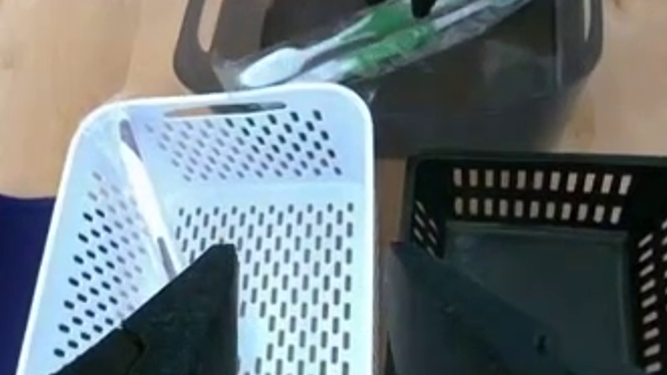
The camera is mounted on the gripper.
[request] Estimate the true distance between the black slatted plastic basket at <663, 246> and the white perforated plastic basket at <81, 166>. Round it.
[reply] 26 centimetres
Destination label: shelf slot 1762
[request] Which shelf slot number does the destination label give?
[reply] The label gives shelf slot 1762.
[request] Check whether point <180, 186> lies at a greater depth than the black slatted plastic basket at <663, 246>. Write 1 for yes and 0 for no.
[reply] 1
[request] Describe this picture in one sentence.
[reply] Two open gripper jaws are seen above a white perforated basket, with a black slatted basket and a dark grey bin nearby on a wooden surface.
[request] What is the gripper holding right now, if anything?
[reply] Nothing, its jaws look empty
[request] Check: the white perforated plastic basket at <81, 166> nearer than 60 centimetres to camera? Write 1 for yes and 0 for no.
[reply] 1
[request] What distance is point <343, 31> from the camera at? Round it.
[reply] 37 centimetres
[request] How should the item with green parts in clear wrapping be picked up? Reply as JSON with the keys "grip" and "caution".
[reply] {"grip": "close the jaws gently across the middle of the long handle", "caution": "the loose clear wrapping may slip or snag"}
